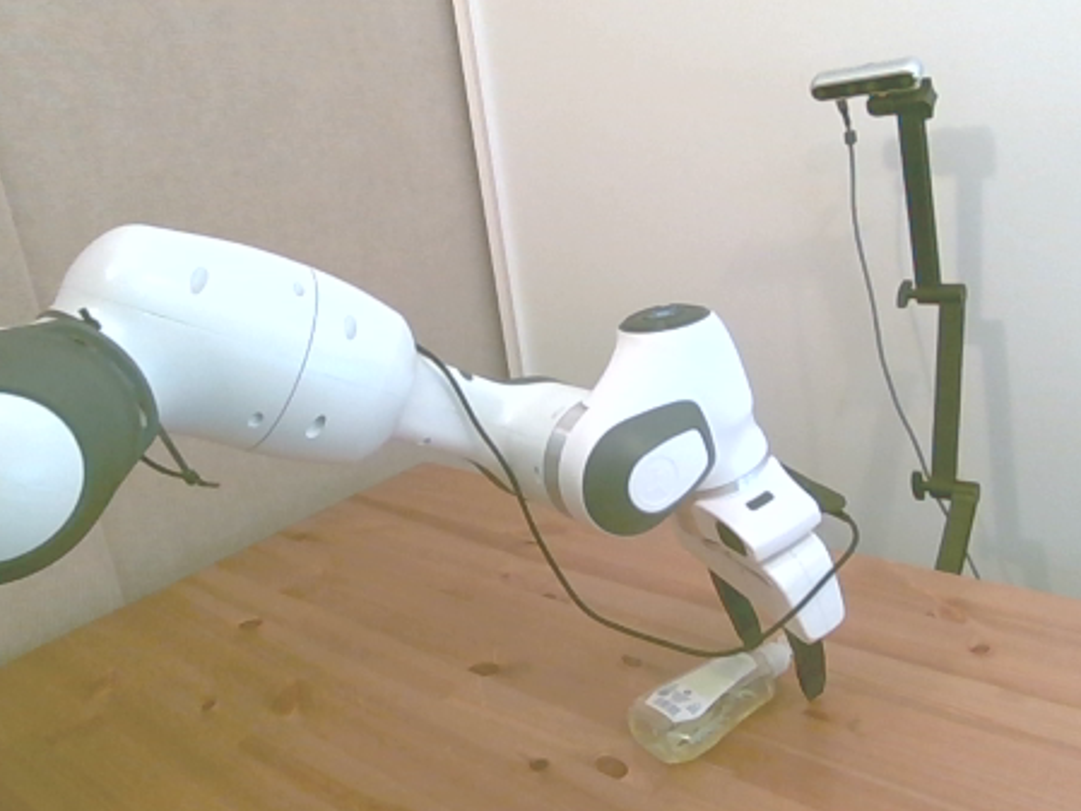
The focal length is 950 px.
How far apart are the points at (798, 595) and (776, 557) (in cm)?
3.0
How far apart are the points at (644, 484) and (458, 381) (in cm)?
15.4
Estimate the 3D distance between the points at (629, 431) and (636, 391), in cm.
3.4
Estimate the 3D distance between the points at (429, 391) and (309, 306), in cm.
17.7
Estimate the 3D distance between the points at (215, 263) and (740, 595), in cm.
54.7
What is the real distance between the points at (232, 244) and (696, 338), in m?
0.32
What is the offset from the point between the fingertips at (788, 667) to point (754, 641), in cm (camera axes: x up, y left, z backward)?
1.3, 2.3, -3.2
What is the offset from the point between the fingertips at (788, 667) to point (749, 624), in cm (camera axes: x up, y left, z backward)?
3.0, 2.8, -2.6
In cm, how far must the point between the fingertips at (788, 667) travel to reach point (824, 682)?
5.1
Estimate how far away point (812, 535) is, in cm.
69.0
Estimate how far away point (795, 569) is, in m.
0.68
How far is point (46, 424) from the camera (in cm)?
38.2
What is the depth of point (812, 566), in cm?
68.0
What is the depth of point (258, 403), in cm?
48.7
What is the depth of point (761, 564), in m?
0.68
